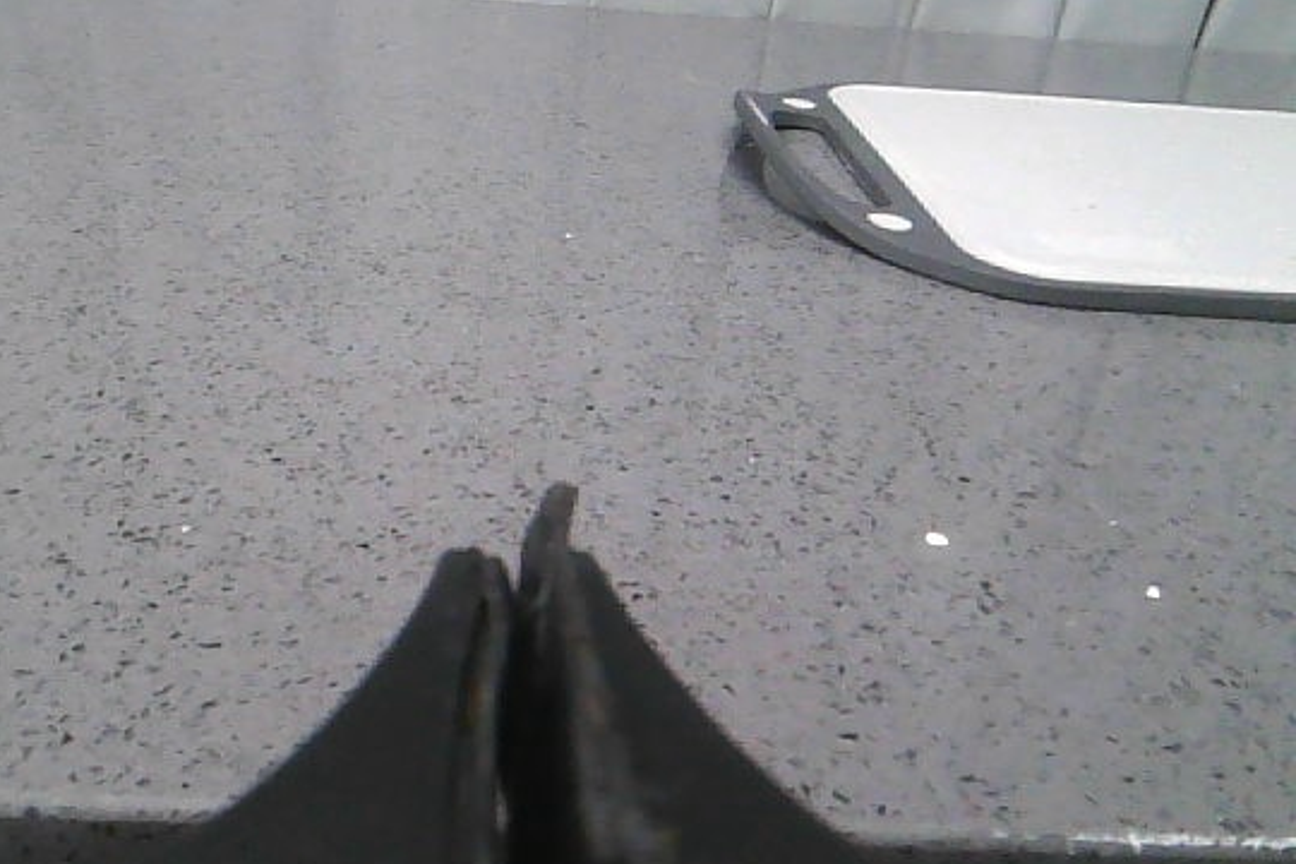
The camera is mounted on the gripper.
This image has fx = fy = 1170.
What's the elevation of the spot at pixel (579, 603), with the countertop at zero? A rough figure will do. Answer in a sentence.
It's 3 inches up.
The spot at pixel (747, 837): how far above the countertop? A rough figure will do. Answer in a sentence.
Its height is 4 inches.
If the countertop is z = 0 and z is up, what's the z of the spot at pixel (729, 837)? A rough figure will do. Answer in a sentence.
It's 4 inches up.
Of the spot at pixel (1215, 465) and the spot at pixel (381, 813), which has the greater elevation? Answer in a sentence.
The spot at pixel (381, 813) is higher.
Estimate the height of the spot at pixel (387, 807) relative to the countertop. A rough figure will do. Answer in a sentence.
Its height is 4 inches.
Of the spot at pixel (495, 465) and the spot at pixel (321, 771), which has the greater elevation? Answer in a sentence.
The spot at pixel (321, 771) is higher.
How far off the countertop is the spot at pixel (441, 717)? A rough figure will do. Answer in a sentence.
It's 3 inches up.
